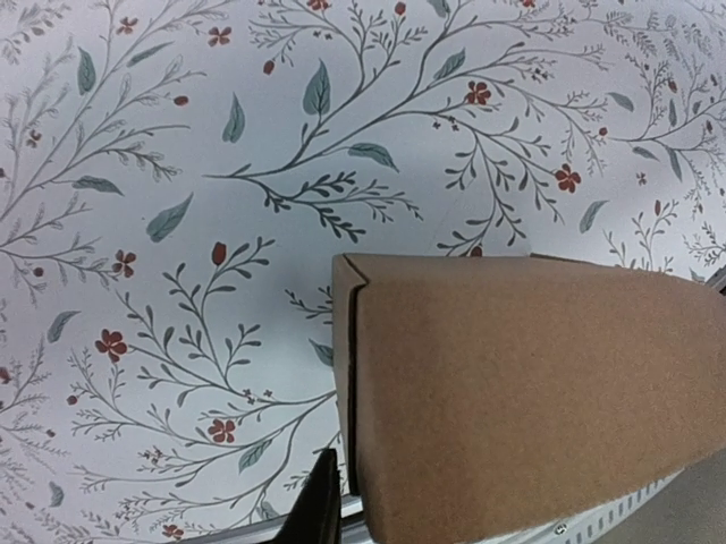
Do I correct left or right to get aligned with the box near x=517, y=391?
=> right
